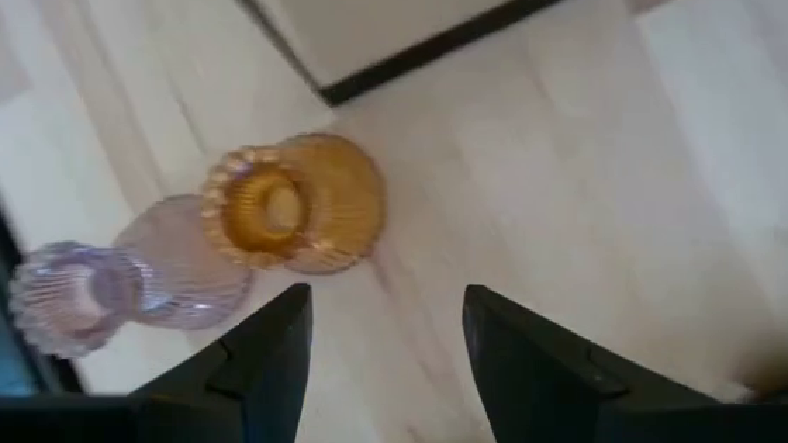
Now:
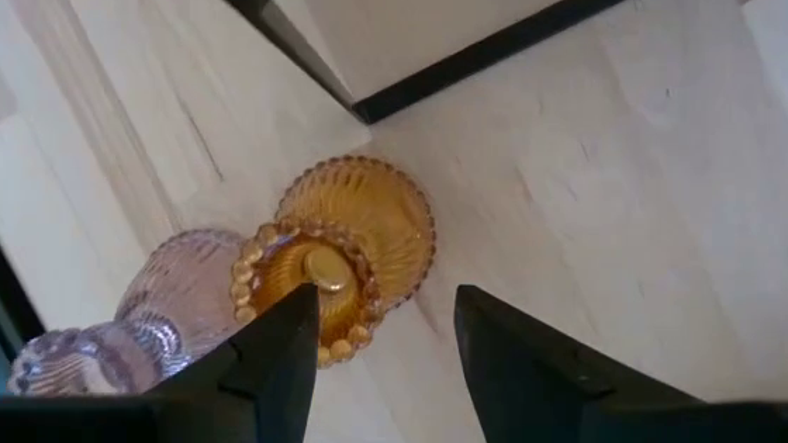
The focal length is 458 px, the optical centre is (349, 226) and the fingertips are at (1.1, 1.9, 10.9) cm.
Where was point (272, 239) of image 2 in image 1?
[236, 165]
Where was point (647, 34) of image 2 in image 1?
[563, 39]
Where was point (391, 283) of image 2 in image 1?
[342, 230]
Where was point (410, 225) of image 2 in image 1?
[364, 191]
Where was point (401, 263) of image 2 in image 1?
[354, 220]
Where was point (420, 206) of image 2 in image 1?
[373, 177]
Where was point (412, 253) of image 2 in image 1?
[365, 215]
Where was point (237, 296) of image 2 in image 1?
[203, 209]
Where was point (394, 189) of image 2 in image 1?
[351, 157]
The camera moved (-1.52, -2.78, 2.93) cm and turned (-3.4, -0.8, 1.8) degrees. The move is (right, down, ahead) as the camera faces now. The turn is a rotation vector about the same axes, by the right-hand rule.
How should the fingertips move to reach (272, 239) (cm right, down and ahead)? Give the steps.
In image 1: (236, 165)
Lens distortion: small
Without the rotation = (236, 165) rotated by (3.4, 0.8, -1.8) degrees = (239, 141)
Parallax in y = 141 − 239 = -98 px
Pixels from centre = 141 − 226 = -85 px
Depth = (focal length × move down − pixels from centre × move ahead) / parallax = (458 × (-2.78) − (-85) × 2.93) / (-98) = (-1273.24 − (-249.05)) / (-98) = -1024.19 / (-98) = 10.5 cm
Right of the camera = (x − centre x) × depth / focal length = (272 − 349) × 10.5 / 458 = -1.8 cm
Down from the camera = (y − centre y) × depth / focal length = (239 − 226) × 10.5 / 458 = 0.3 cm
Offset = (right, down, depth) − fingertips = (-1.8, 0.3, 10.5) − (1.1, 1.9, 10.9) = (-2.9, -1.6, -0.4) cm
Would closing now pinch that exact spot? maybe
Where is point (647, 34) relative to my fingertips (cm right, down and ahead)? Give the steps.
In image 1: (563, 39)
Lens distortion: small
Without the rotation = (563, 39) rotated by (3.4, 0.8, -1.8) degrees = (570, -2)
Parallax in x = 570 − 647 = -77 px
Pixels from centre = 570 − 349 = 221 px
Depth = (focal length × move right − pixels from centre × move ahead) / parallax = (458 × (-1.52) − 221 × 2.93) / (-77) = (-696.16 − 647.53) / (-77) = -1343.69 / (-77) = 17.5 cm
Right of the camera ≈ 11.6 cm
Down from the camera ≈ -7.4 cm
Offset = (right, down, depth) − fingertips = (11.6, -7.4, 17.5) − (1.1, 1.9, 10.9) = (10.5, -9.3, 6.6) cm
Would closing now pinch that exact spot? no
